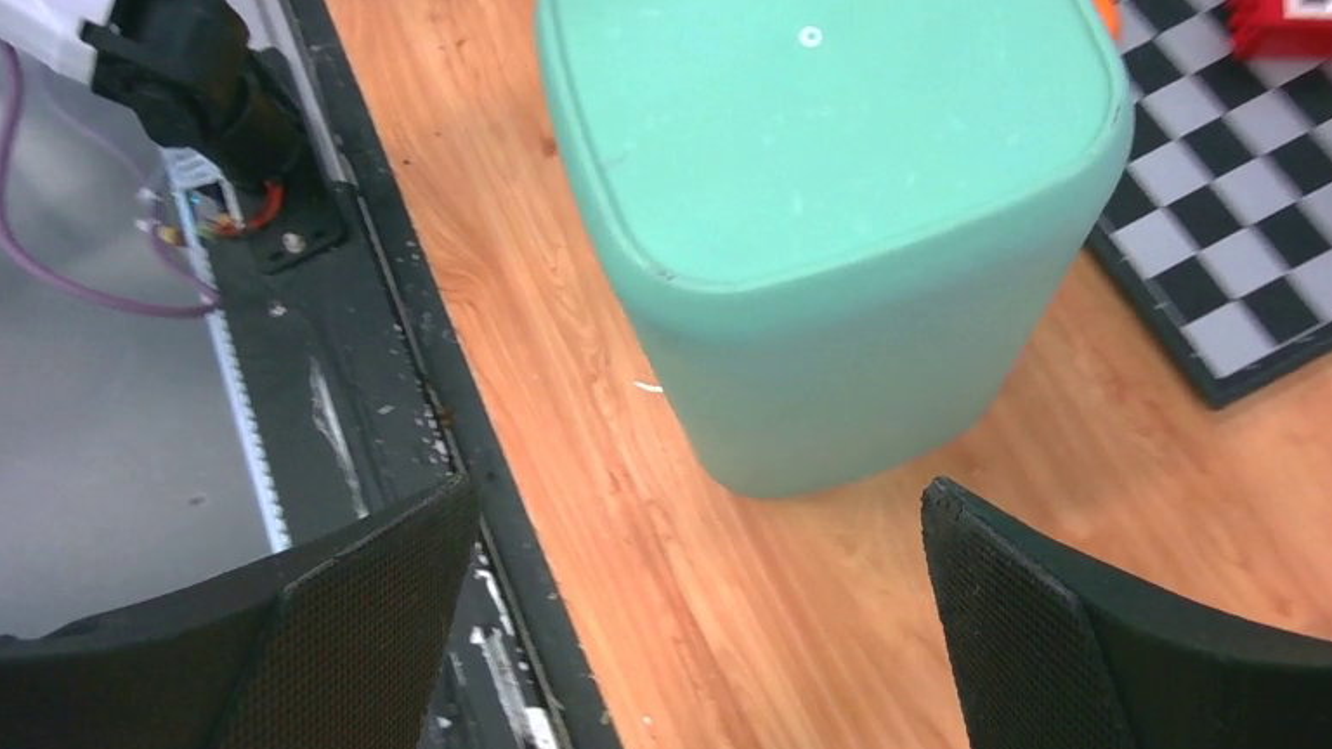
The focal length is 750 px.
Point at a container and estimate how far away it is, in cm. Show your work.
Position in the image: (843, 148)
Edge pixels: (594, 240), (1081, 240)
Apparent size = 1081 − 594 = 487 px
Real size ≈ 15.8 cm
Depth = focal length × real size / apparent size = 750 × 15.8 / 487 = 24.3 cm
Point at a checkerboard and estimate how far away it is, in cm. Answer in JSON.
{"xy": [1261, 254], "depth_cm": 44.5}
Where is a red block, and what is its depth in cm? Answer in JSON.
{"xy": [1292, 19], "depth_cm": 45.0}
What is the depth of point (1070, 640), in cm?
8.6
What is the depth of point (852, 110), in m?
0.23
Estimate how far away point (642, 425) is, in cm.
48.3
